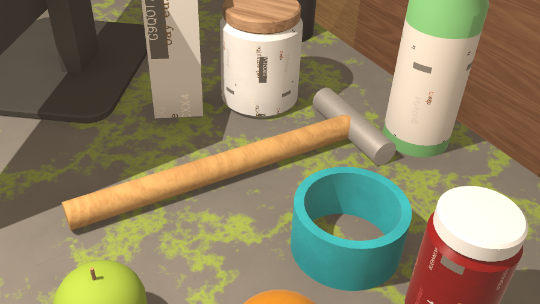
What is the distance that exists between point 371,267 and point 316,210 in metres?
0.084

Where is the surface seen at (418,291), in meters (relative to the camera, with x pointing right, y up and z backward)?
(0.102, -0.096, -0.386)

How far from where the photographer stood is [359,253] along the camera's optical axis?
15.93 inches

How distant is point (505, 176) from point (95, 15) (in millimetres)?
578

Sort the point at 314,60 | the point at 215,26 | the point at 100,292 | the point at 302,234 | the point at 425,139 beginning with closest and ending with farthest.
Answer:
the point at 100,292
the point at 302,234
the point at 425,139
the point at 314,60
the point at 215,26

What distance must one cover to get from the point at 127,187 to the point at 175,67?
0.147 meters

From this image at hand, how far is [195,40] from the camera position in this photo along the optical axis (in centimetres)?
55.0

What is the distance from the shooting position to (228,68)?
1.908 feet

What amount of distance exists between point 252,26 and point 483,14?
0.686 ft

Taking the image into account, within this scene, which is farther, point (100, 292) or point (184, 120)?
point (184, 120)

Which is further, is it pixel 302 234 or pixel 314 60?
pixel 314 60

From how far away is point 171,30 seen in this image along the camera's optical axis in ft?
1.769

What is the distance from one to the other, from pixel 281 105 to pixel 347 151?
0.290 ft

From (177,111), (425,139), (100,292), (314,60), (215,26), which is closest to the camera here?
(100,292)

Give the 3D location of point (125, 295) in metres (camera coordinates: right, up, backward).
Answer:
(-0.093, -0.093, -0.362)

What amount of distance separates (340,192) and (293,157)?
0.090 meters

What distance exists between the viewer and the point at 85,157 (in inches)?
21.51

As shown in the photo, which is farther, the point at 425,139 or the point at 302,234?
the point at 425,139

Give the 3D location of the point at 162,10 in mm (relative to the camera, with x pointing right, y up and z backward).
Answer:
(-101, 133, -526)

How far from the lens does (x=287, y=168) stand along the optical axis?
54.4 centimetres

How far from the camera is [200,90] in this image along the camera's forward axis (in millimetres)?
586

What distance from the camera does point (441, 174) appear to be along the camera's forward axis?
545 millimetres

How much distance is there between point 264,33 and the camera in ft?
1.785
